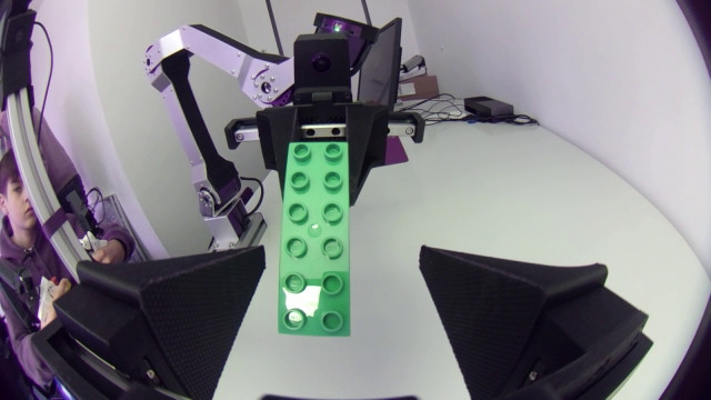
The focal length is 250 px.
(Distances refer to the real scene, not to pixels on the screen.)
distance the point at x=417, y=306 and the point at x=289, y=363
17.3 centimetres.

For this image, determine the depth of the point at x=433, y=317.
26.2 centimetres.

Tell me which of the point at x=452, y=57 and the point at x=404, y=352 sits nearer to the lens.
The point at x=404, y=352.

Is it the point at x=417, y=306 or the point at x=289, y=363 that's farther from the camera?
The point at x=417, y=306.

